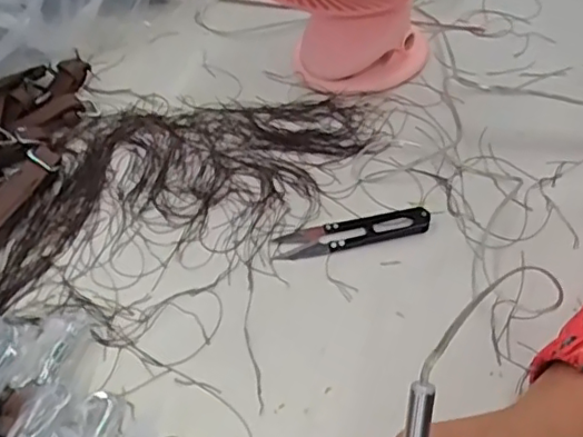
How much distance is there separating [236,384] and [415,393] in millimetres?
151

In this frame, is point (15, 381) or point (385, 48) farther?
point (385, 48)

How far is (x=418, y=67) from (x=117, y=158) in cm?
24.5

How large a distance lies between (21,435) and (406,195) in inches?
10.59

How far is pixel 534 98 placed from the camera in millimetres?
474

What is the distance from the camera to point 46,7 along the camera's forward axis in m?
0.455

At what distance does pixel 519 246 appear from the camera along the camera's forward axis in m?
0.396

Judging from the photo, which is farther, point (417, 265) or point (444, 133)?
point (444, 133)

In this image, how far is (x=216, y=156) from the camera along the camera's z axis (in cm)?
45.1

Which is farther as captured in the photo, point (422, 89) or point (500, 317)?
point (422, 89)

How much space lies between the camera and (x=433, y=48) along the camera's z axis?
0.518 meters

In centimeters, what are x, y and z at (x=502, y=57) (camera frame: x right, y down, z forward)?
(17.6, -13.5, 51.5)

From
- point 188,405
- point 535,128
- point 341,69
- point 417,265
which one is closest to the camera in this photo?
point 188,405

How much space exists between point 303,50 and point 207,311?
23.3 centimetres

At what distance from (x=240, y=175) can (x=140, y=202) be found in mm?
70

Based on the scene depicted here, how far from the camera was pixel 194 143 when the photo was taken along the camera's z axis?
45.4 cm

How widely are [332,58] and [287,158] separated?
0.102m

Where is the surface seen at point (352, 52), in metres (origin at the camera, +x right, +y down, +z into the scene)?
(0.048, -0.130, 0.494)

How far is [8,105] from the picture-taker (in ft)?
1.524

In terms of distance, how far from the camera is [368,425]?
328 mm

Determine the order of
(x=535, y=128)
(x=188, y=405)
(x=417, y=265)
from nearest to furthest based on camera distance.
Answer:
(x=188, y=405), (x=417, y=265), (x=535, y=128)

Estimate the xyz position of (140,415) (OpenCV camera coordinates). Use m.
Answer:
(-0.079, 0.104, 0.334)

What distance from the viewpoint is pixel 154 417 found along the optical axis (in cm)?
33.4
